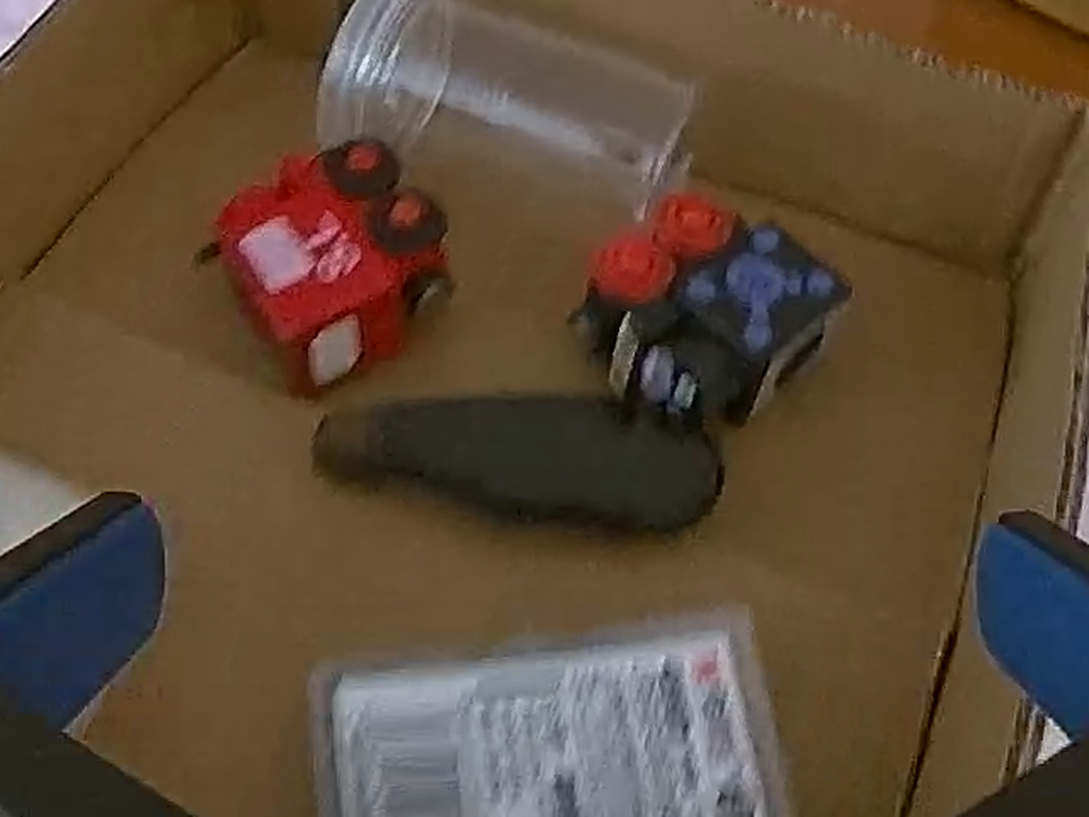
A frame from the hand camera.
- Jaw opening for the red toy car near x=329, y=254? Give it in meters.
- 0.050 m.
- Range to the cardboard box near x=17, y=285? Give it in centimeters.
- 30.0 cm.
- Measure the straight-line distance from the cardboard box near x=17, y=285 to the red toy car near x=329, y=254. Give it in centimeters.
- 8.8 cm.
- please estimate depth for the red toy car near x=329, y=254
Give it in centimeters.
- 28.3 cm.
